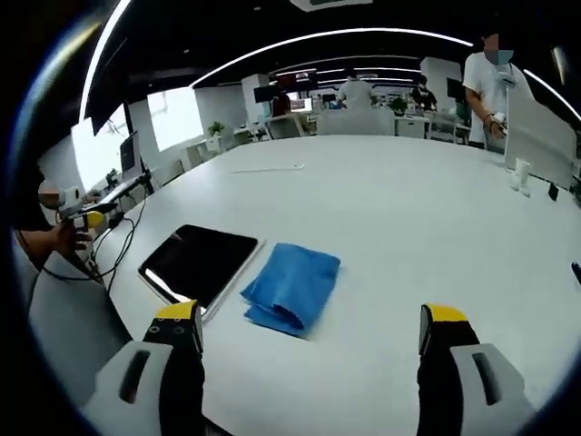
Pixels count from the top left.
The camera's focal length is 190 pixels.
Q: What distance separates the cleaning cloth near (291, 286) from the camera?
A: Roughly 7.2 in.
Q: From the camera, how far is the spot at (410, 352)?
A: Roughly 4.8 in.
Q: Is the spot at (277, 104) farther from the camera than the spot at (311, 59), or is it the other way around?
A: The spot at (311, 59).
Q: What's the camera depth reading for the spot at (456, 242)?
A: Roughly 8.7 in.
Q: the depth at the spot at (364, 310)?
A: Roughly 6.8 in.
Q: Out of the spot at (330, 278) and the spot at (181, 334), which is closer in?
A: The spot at (181, 334).
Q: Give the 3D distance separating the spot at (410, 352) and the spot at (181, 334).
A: Roughly 7.0 in.
